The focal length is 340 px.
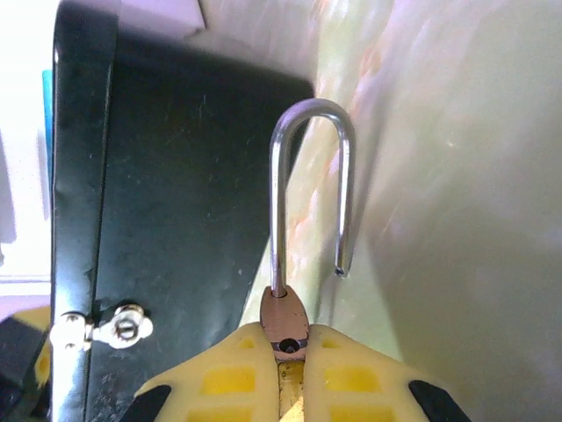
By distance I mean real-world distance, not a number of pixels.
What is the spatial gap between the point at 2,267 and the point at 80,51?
0.882 m

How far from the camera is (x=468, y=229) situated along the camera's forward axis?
73mm

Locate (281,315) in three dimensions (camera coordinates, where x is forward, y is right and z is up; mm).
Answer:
(92, -1, -28)

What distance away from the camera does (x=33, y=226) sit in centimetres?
69.2

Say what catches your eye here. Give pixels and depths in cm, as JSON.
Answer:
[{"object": "shackle", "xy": [277, 220], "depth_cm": 9.1}, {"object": "painted box", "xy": [176, 176], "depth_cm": 12.5}, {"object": "little silvery fitting", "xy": [118, 327], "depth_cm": 14.8}, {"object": "padlock", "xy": [284, 316], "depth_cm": 9.2}]

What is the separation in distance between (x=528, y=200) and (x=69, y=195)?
12.7 cm

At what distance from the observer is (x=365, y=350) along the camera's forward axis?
0.075 meters

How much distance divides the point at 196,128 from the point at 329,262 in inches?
2.56

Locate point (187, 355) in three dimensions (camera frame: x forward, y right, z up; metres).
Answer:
(0.181, -0.051, -0.076)

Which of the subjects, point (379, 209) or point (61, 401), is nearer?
point (379, 209)

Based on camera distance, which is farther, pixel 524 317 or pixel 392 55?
pixel 392 55

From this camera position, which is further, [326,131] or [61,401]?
[61,401]

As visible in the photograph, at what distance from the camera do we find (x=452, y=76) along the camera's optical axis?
7.9cm

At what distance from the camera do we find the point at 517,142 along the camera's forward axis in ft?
0.214

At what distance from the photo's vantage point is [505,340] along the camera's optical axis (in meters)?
0.064

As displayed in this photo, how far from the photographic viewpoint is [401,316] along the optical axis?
0.087 m

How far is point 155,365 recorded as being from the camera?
0.574 feet

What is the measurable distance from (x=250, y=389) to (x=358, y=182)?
0.067m
